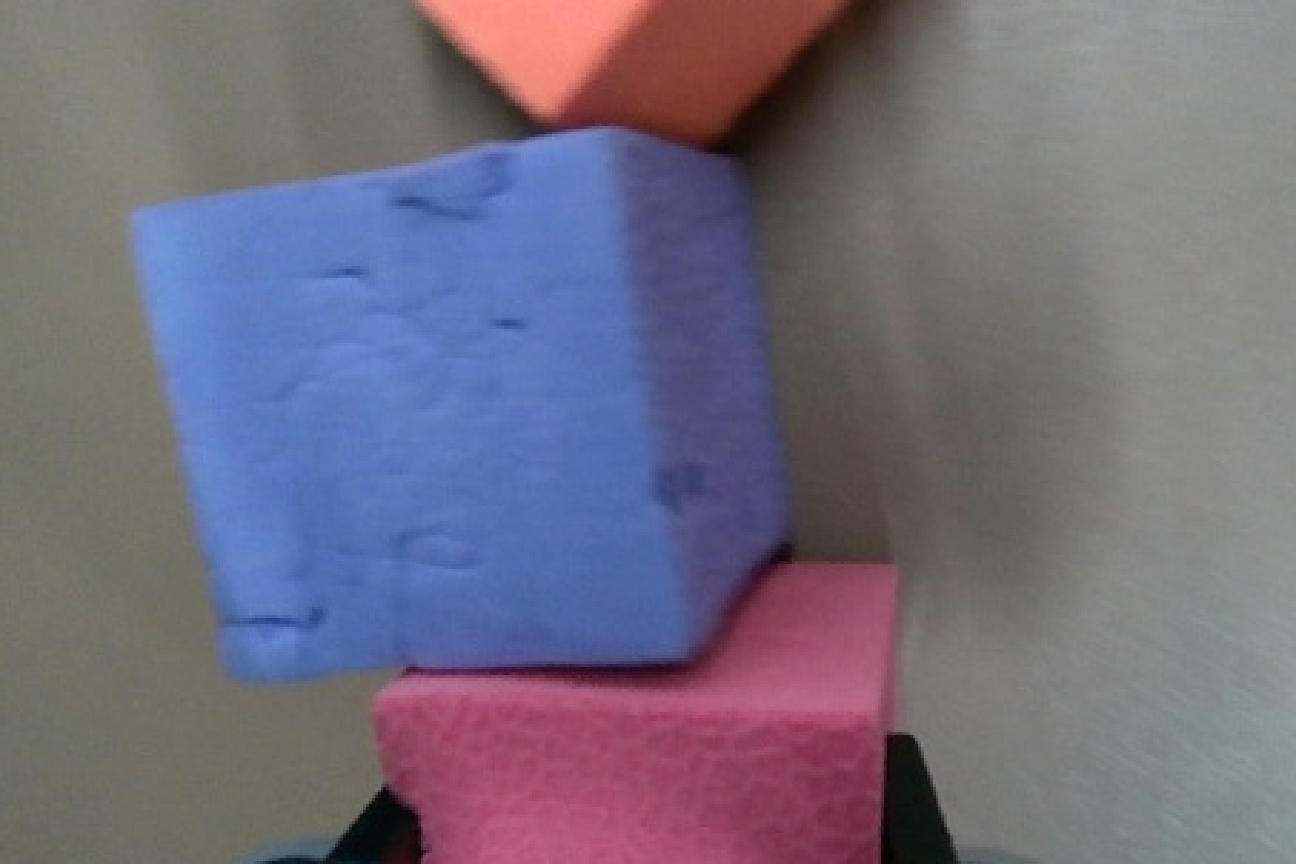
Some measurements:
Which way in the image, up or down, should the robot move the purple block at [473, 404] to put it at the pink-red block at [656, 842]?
down
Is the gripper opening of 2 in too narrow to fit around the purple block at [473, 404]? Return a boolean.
True
